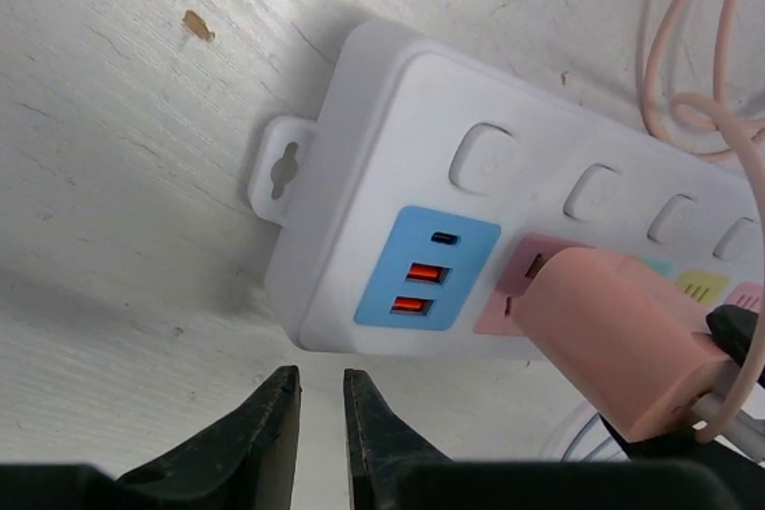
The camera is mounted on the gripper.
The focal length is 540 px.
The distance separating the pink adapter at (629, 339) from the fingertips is 8 cm.
